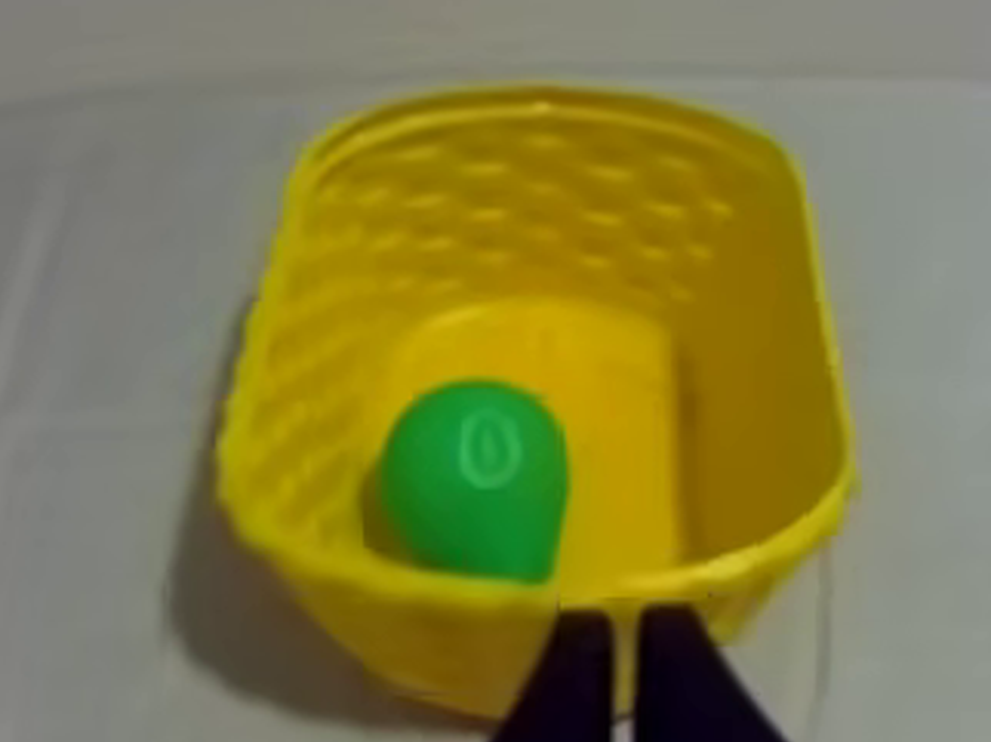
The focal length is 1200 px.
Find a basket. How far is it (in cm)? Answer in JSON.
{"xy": [549, 232], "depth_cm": 50.9}
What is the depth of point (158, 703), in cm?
40.7
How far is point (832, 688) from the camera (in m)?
0.43
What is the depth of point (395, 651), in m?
0.36
